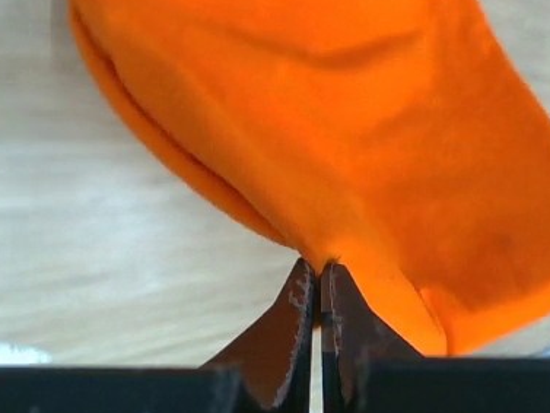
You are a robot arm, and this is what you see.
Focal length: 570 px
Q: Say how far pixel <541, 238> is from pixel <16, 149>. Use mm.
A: 225
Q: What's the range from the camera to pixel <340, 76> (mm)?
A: 296
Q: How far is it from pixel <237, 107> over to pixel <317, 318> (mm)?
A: 150
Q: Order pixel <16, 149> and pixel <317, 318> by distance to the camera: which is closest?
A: pixel <317, 318>
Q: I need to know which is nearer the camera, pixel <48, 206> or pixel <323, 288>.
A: pixel <323, 288>
